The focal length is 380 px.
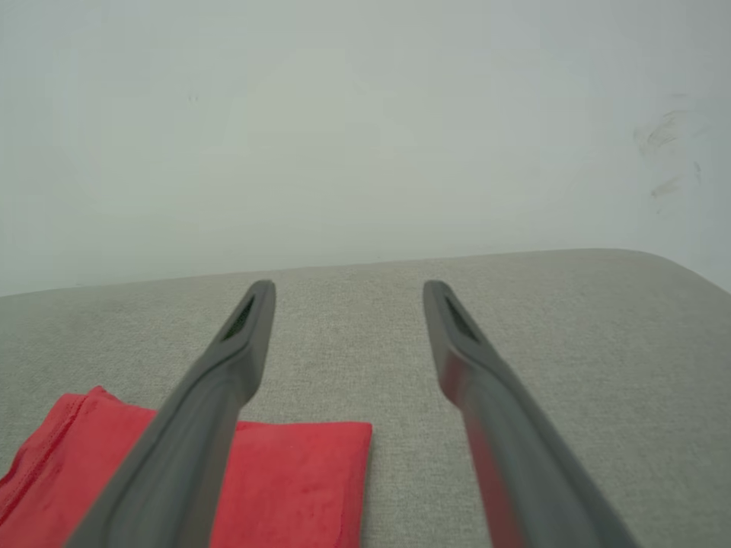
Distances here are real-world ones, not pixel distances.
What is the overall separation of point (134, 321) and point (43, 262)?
54.2cm

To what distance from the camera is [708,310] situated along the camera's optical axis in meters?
0.360

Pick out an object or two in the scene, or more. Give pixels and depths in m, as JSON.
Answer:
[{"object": "garment", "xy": [283, 479], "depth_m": 0.212}]

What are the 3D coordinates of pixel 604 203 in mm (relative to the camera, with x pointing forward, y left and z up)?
(643, -402, 119)

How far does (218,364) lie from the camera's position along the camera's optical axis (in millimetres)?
77

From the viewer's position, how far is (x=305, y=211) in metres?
0.669

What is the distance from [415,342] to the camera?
0.336m

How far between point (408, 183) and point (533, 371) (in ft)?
1.368

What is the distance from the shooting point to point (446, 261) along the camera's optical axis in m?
0.501

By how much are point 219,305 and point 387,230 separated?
1.131ft

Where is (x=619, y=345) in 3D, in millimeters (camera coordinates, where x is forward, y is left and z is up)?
(319, -211, -59)

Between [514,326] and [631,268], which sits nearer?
[514,326]

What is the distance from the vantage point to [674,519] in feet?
0.653

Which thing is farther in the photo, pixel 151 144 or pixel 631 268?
pixel 151 144

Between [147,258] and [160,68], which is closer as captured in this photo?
[160,68]

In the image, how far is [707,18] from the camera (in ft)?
1.715

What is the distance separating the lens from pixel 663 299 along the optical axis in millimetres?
380

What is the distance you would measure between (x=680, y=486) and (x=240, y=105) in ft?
2.205
